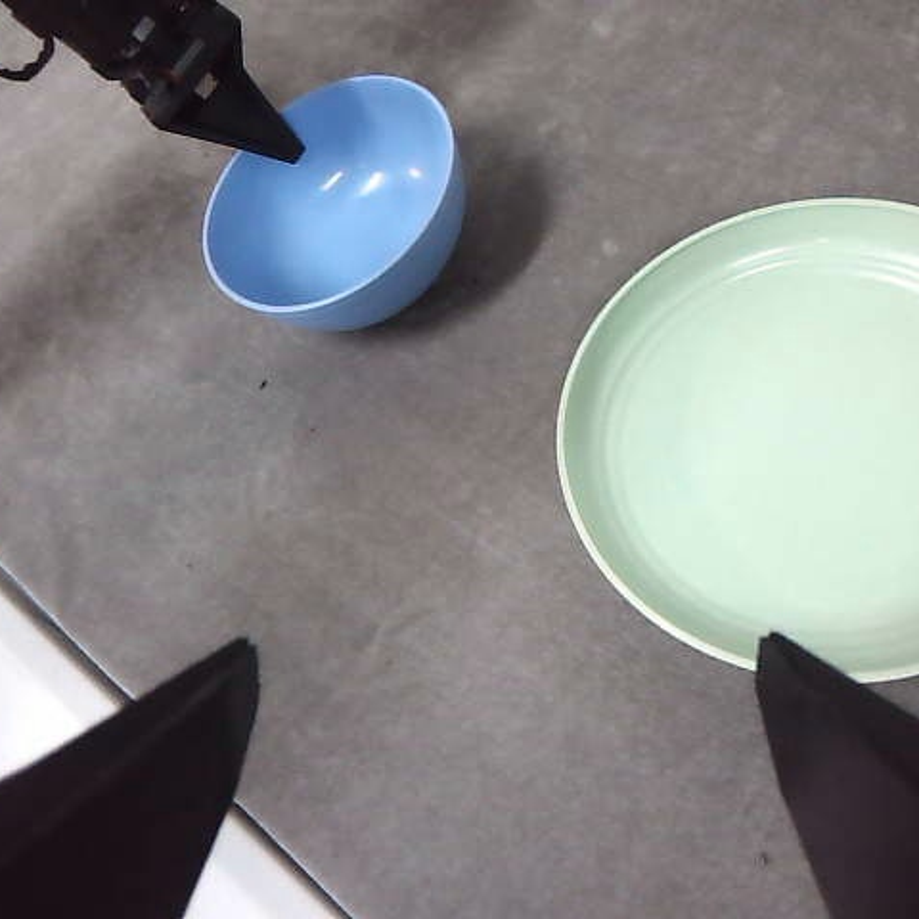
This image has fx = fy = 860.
(1) Fingertip proximity: the green plate at <829, 439> or the blue bowl at <328, 240>?
[A] the blue bowl
[B] the green plate
Solution: B
